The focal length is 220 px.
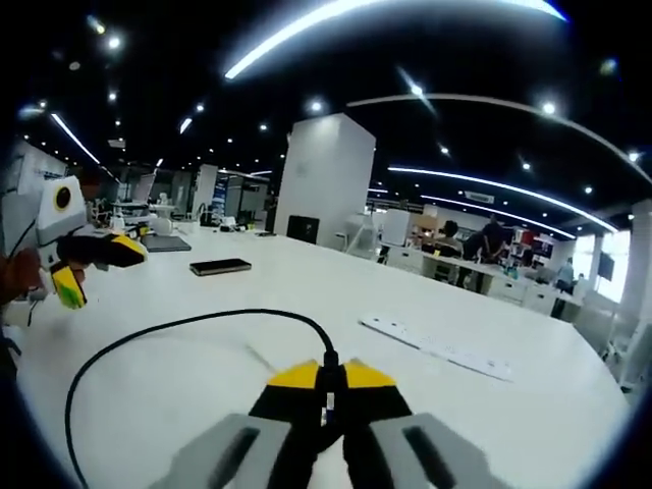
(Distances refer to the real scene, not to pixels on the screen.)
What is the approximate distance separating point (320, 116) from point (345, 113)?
16.06 inches

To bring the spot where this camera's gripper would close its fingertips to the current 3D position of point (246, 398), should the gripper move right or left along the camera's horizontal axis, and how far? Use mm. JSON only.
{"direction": "left", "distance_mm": 90}

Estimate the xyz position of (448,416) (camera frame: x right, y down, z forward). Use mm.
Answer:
(130, 168, 158)

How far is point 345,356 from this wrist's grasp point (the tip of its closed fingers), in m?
0.16

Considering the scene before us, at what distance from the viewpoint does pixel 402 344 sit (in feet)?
1.02

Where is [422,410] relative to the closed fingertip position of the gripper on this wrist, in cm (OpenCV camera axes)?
(8.9, 10.5, 4.5)

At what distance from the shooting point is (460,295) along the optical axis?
2.136ft

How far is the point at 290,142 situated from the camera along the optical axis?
320.2 centimetres

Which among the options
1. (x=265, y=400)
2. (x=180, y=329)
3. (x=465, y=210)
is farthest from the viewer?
(x=465, y=210)

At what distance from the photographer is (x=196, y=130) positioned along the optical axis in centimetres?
364.2

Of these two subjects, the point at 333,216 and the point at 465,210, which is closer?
the point at 333,216

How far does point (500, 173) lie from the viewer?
10.821 ft

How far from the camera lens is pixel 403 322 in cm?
39.0

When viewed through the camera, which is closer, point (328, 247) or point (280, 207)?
point (328, 247)

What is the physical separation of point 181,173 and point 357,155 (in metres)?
5.36

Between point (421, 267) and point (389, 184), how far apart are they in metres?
4.09

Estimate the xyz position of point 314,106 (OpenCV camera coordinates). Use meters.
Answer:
(-0.209, -2.315, 2.619)

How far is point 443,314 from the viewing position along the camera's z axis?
0.46m

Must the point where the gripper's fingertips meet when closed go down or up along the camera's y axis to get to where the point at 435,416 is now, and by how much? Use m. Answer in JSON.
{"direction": "down", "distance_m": 0.110}

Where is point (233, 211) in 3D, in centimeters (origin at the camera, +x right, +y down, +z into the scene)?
(-252.7, -131.4, 525.9)

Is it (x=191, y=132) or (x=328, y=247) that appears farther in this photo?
(x=191, y=132)

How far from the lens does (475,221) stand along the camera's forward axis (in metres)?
4.95

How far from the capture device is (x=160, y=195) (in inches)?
181.90

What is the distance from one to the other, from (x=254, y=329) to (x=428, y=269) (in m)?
2.49

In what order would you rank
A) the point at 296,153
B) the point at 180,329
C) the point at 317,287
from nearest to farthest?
the point at 180,329, the point at 317,287, the point at 296,153

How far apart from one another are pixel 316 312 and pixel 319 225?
8.417 feet

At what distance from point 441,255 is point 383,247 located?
0.70m
